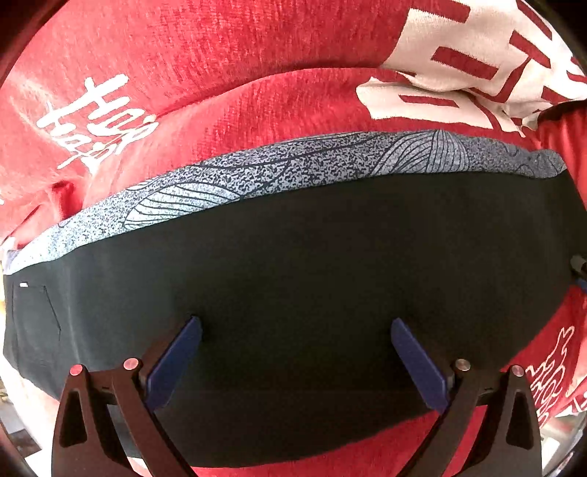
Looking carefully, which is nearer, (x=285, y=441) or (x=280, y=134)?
(x=285, y=441)

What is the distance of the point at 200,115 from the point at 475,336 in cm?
23.8

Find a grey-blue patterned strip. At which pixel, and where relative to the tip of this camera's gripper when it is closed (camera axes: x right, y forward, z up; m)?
(279, 172), offset (-0.009, -0.003, 0.080)

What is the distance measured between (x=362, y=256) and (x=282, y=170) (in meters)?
0.07

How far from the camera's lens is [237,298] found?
0.12 meters

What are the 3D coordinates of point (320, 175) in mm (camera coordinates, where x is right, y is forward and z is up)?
(15, 127, 43)

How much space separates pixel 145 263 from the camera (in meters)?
0.13

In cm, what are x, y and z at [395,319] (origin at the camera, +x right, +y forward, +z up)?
(5.4, 11.0, -3.7)

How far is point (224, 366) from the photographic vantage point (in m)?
0.11

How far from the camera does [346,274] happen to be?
0.12 m

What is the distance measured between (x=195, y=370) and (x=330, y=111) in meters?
0.19

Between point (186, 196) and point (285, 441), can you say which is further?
point (186, 196)

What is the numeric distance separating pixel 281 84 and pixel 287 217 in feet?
0.31

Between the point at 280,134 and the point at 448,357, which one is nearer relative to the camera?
the point at 448,357

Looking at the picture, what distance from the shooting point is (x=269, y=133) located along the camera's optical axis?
13.3 centimetres

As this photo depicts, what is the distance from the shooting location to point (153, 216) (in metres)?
0.13

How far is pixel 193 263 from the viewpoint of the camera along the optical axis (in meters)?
0.12

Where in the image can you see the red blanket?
(228, 73)

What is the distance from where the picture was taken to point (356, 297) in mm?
114
